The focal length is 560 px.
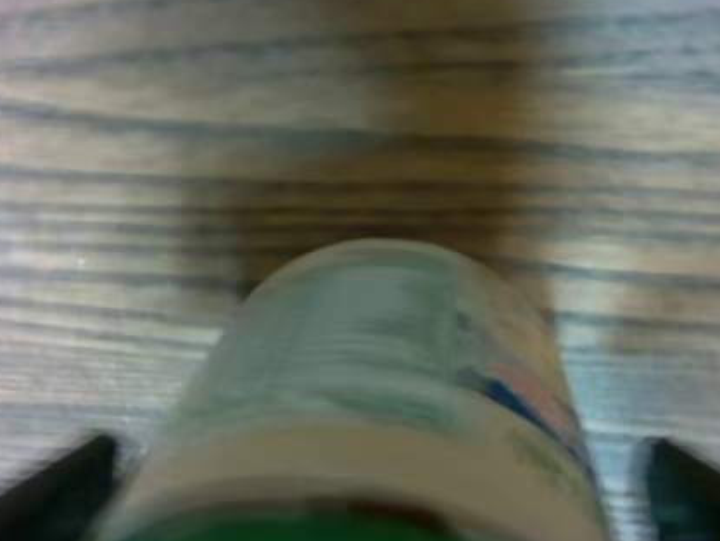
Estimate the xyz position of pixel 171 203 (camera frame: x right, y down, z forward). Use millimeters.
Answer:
(-35, -13, 108)

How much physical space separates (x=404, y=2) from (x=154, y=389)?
0.096m

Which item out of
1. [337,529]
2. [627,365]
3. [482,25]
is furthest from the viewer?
[627,365]

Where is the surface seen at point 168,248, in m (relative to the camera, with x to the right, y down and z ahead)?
(-0.037, -0.004, 0.112)

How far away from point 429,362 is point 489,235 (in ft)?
0.123

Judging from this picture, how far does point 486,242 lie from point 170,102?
0.201 ft

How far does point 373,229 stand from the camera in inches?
4.08

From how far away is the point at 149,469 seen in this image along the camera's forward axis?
0.227ft

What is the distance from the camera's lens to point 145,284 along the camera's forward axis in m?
0.117

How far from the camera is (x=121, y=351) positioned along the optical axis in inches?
4.94

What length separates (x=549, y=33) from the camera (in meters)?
0.085

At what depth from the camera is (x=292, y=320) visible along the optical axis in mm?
85

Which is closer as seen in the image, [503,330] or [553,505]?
[553,505]

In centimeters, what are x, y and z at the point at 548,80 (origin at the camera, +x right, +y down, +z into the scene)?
(3.1, -3.1, 8.8)

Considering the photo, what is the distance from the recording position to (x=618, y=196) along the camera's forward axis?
0.094 meters

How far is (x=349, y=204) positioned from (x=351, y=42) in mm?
28

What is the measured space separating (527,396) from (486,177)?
4.0 centimetres

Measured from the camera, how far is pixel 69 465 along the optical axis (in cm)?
8.1

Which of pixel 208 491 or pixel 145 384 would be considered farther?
pixel 145 384

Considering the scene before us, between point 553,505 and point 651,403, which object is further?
point 651,403

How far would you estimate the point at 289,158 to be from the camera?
10.0 cm

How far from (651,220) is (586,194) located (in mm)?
13

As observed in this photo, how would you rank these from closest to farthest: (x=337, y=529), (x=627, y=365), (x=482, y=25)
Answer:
(x=337, y=529), (x=482, y=25), (x=627, y=365)
